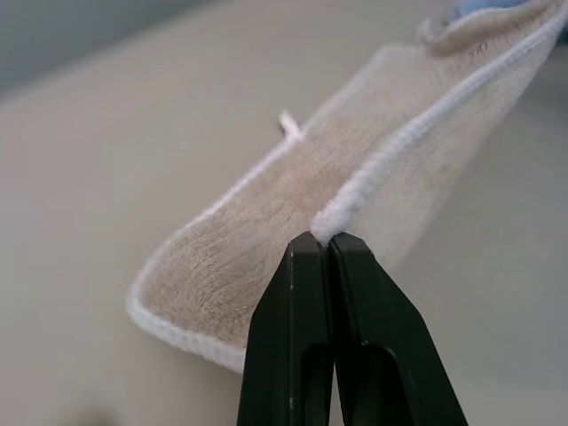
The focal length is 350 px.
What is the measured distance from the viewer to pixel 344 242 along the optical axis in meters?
0.082

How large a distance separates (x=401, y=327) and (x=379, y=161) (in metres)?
0.061

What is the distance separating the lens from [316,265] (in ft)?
0.241

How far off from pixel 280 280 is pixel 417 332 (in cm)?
2.8

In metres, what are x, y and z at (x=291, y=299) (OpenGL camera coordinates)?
(0.001, -0.016, -0.066)

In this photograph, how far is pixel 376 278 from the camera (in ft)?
0.230

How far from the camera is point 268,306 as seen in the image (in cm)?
6.7

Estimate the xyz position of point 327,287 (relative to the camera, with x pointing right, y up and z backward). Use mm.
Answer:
(9, -15, -73)

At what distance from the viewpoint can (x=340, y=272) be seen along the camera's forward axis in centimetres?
7.2

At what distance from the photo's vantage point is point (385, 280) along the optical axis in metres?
0.070

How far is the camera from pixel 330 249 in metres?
0.083

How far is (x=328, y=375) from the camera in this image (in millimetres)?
62

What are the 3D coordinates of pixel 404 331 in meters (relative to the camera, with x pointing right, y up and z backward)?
(0.021, -0.020, -0.061)

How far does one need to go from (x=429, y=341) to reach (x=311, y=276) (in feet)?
0.079

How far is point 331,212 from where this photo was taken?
0.096 meters
